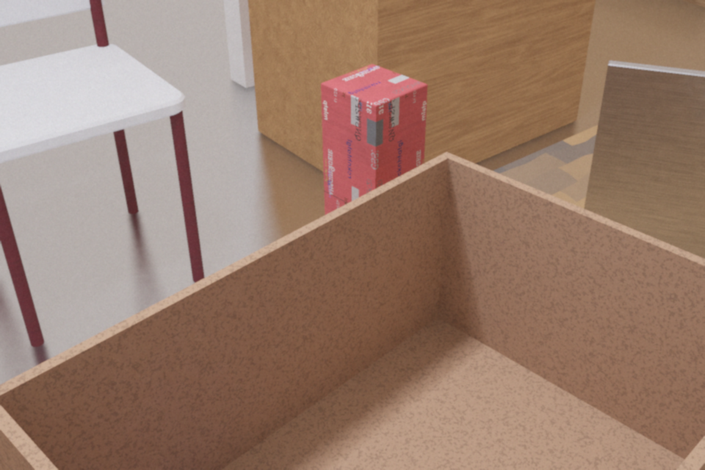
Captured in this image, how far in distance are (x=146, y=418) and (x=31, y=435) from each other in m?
0.081

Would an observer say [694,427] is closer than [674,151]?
Yes

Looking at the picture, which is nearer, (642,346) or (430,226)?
(642,346)

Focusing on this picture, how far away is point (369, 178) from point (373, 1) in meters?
1.271

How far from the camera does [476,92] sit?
2244mm

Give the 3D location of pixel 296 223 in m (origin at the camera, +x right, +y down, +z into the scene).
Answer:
(-0.146, -0.030, 2.116)

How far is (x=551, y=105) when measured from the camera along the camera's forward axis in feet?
8.179

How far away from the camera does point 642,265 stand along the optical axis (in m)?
0.571

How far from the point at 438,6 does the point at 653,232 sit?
1.343 metres

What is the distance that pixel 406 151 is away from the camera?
2.413 feet

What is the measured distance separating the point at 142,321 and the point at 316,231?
145 mm

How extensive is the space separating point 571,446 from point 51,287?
153.7 centimetres

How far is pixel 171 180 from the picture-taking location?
2313mm

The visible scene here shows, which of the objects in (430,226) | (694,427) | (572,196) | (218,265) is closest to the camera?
(694,427)

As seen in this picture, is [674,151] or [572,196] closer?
[674,151]

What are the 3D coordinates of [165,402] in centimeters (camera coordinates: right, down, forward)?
(-12.3, 11.0, 53.7)

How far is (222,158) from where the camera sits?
7.949 feet

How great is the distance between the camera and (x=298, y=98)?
230.8 centimetres

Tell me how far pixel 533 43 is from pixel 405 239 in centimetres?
179.2

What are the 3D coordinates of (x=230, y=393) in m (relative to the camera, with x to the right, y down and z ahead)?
(-0.087, 0.113, 0.582)

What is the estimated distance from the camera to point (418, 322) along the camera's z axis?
73.6cm

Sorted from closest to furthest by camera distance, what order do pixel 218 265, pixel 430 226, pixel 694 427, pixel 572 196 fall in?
pixel 694 427 < pixel 430 226 < pixel 572 196 < pixel 218 265

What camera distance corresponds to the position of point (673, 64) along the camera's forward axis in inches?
118.59
